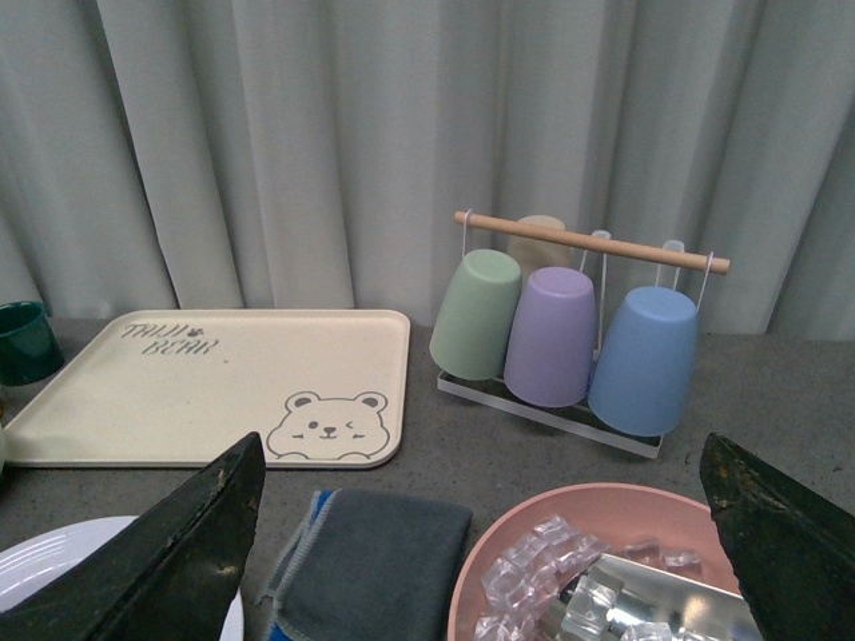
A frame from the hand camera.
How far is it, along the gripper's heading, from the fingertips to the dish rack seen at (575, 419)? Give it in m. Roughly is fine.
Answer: 0.32
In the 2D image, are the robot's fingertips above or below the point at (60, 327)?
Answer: below
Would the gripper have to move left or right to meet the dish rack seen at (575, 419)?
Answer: right
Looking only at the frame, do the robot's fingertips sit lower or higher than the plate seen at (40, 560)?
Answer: higher
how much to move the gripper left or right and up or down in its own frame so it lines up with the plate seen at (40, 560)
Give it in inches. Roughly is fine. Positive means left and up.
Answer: [+11, -11]
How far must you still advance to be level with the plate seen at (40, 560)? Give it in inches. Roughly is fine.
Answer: 7
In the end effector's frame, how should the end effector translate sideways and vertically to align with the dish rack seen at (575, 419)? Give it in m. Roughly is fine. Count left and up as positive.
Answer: [-0.13, -0.26]
